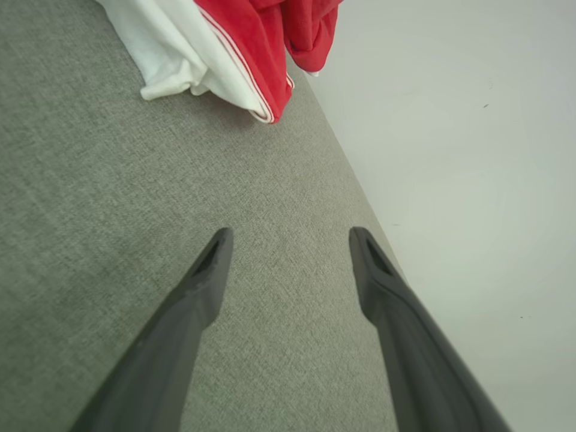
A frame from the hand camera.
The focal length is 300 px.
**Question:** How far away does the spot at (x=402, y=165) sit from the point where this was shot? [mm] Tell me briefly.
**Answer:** Close to 599 mm.

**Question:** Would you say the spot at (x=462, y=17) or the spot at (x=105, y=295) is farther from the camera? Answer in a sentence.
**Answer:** The spot at (x=462, y=17) sits farther back.

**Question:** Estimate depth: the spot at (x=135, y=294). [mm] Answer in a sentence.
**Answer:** It's roughly 113 mm from the lens.

